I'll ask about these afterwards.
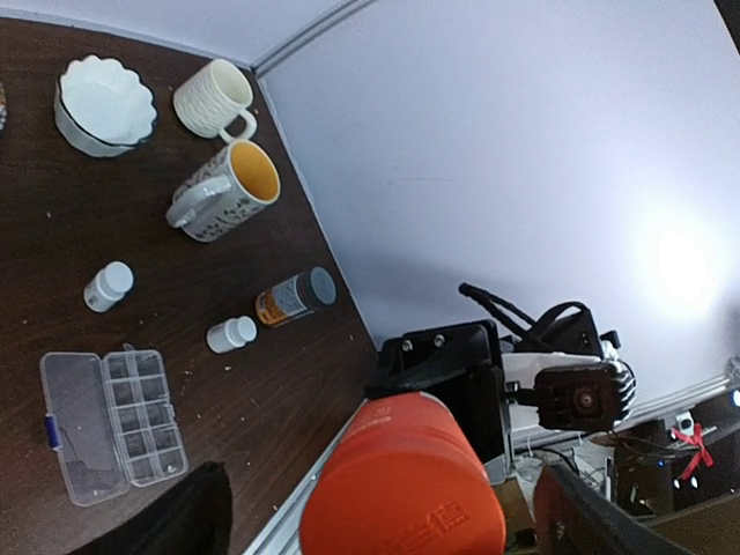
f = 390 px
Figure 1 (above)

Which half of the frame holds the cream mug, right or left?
left
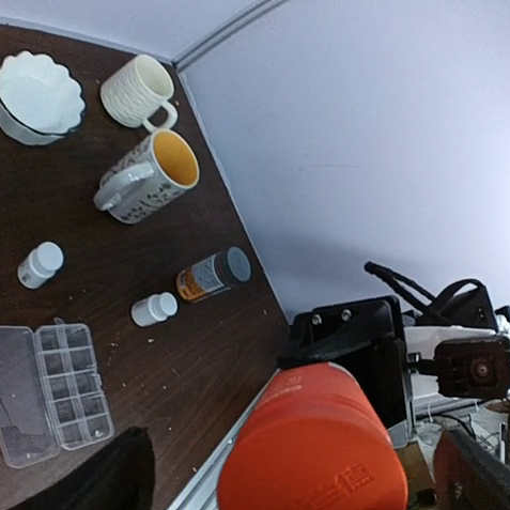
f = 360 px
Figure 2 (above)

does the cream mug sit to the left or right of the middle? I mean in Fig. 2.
left
